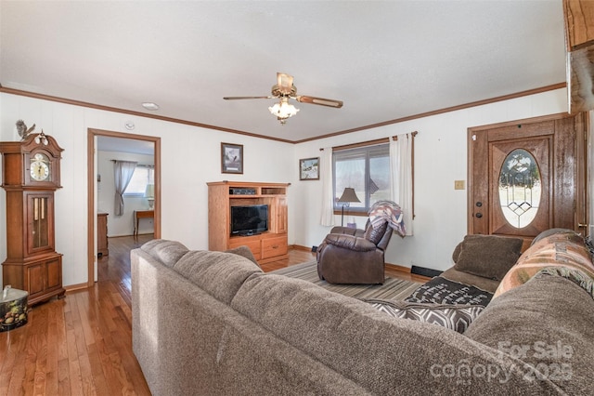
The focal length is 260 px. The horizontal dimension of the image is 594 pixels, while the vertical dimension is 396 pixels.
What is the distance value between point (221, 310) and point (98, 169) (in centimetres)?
782

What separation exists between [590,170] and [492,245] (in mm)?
979

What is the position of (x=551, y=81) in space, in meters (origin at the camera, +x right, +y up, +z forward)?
(2.70, 1.23, 2.78)

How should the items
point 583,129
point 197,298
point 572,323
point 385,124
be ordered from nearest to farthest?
point 572,323
point 197,298
point 583,129
point 385,124

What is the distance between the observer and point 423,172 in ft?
12.8

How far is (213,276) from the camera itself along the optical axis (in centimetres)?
107

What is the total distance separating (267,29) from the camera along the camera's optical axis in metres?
1.90

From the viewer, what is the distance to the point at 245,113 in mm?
3850

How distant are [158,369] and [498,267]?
8.52 feet

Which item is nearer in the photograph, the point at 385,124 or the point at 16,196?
the point at 16,196

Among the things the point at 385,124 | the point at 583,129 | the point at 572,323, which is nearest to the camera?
the point at 572,323

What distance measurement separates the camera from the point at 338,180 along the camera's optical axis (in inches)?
199

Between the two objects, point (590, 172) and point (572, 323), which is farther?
point (590, 172)

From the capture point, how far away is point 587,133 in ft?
8.06

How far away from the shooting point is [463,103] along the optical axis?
3.45 metres

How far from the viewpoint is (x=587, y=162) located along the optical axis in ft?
8.45

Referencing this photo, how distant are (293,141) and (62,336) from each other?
4709 millimetres

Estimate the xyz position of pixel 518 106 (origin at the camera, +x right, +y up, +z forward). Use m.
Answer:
(2.66, 1.10, 3.15)

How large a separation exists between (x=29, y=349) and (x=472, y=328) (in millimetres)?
2996

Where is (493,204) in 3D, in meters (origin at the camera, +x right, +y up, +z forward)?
(2.49, -0.08, 3.33)

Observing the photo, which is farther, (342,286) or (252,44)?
(342,286)

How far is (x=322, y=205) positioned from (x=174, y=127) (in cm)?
296

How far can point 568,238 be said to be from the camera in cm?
173
